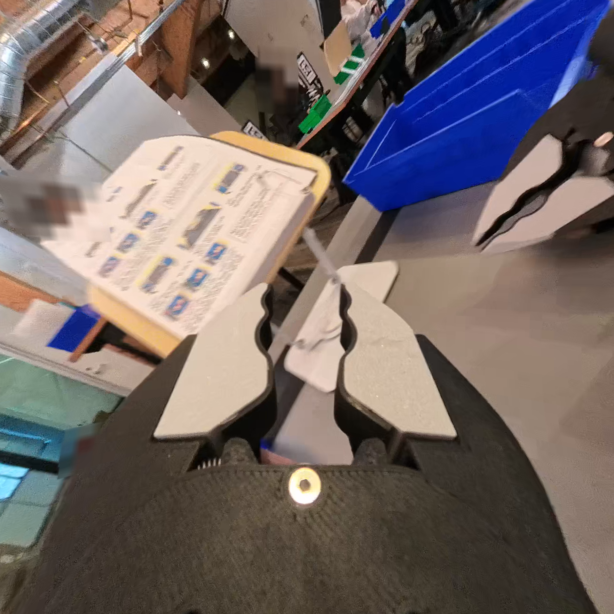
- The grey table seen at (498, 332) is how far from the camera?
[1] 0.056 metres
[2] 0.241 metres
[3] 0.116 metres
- 2
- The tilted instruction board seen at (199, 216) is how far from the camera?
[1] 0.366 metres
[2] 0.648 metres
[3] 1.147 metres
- 1
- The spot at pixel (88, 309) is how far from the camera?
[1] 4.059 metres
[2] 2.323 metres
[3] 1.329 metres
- 3
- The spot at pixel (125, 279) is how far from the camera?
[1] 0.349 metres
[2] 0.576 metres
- 1
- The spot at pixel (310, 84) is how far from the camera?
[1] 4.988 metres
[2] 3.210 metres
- 2
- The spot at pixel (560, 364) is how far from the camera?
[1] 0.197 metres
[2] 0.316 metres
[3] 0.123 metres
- 1
